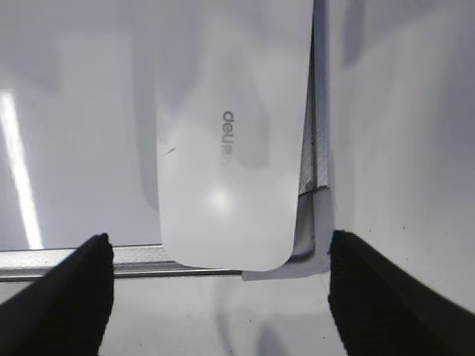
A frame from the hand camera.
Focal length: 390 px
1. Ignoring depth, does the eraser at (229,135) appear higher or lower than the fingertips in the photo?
Higher.
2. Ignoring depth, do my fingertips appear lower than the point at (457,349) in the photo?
No.
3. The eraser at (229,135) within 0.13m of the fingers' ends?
Yes.
